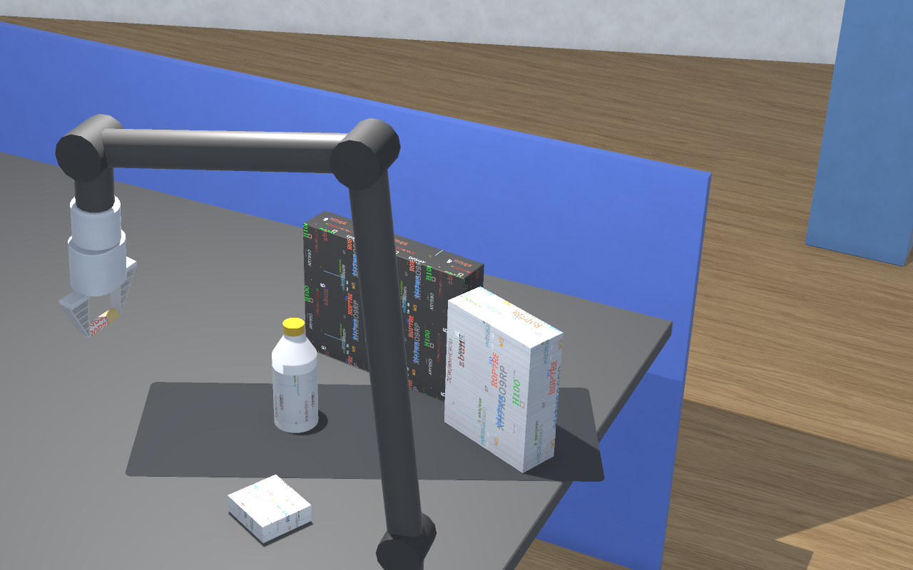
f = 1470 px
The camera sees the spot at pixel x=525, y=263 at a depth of 8.5 ft.
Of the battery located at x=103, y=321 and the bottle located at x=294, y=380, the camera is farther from the bottle.
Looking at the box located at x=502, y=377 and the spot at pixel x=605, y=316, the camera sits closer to the box located at x=502, y=377.
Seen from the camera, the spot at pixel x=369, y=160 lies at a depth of 4.8 ft.
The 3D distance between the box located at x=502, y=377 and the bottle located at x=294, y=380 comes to 1.0 ft.
